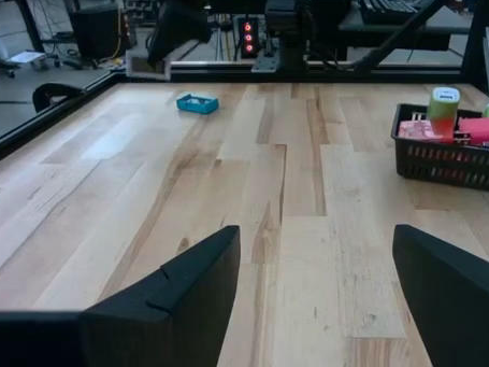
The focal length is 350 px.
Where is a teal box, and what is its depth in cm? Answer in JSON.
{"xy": [197, 103], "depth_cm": 58.0}
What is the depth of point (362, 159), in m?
0.44
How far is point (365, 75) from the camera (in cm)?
72.8
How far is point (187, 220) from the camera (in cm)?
33.8
